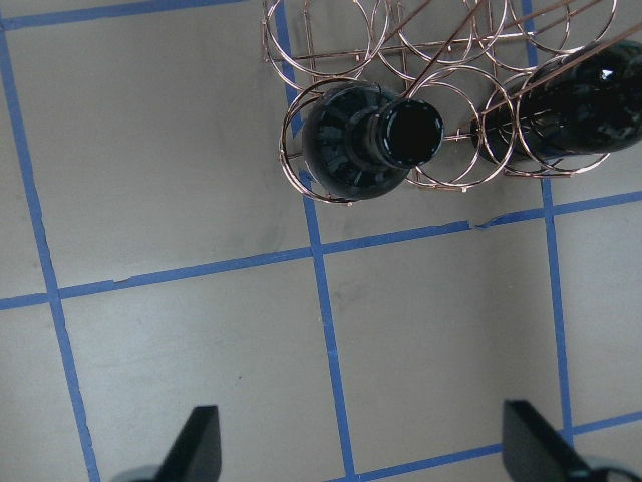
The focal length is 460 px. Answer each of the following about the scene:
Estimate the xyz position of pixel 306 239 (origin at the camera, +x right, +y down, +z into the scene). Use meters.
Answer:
(-0.020, 0.001, 0.443)

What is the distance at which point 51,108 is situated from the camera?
0.406 m

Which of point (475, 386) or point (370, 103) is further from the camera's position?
point (475, 386)

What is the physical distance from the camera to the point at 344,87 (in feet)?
0.922

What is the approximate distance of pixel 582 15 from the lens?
450 mm

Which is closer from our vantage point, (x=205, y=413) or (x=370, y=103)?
(x=205, y=413)

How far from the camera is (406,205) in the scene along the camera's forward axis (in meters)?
0.450

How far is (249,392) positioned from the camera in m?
0.452

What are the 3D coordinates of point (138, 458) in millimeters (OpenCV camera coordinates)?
(-182, 213, 447)

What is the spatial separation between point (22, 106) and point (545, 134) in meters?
0.431

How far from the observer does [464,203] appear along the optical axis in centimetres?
45.6

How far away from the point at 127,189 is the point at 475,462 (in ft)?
1.454

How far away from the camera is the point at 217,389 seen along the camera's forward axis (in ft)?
1.471

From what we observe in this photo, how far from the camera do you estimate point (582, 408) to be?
49.3 cm

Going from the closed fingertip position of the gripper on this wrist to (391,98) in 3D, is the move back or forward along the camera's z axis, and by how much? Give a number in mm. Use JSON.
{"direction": "forward", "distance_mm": 120}

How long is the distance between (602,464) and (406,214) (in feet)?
1.163

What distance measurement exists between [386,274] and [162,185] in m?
0.228

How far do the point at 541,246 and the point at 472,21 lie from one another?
230 millimetres

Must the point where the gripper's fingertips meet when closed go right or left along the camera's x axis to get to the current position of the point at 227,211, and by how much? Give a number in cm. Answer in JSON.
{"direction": "left", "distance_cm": 10.4}

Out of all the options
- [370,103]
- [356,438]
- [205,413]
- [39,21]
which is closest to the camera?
[205,413]

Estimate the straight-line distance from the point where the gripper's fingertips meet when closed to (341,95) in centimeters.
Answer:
18.7

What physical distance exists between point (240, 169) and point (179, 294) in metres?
0.131

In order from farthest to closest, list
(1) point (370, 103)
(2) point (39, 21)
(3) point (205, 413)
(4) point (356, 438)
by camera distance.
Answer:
(4) point (356, 438) > (2) point (39, 21) > (1) point (370, 103) > (3) point (205, 413)

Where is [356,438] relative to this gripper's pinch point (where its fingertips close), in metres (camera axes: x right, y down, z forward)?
(0.019, 0.142, 0.309)

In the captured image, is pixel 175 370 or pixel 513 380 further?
pixel 513 380

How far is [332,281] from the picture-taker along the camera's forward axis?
45.0 centimetres

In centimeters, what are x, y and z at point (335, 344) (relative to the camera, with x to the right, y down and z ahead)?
(0.8, 10.5, 45.7)
